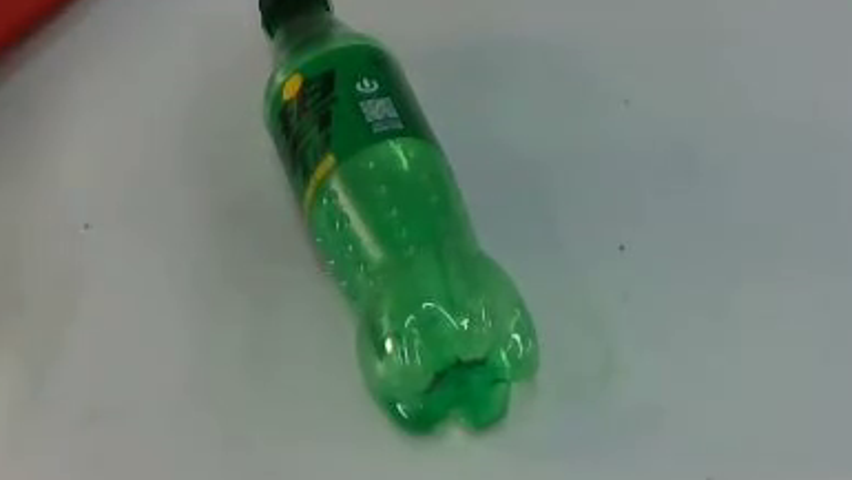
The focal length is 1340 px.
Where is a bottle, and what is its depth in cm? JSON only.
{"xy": [445, 339], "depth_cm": 44.8}
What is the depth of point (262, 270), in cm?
52.8
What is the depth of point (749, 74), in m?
0.59
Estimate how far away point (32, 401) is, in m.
0.49
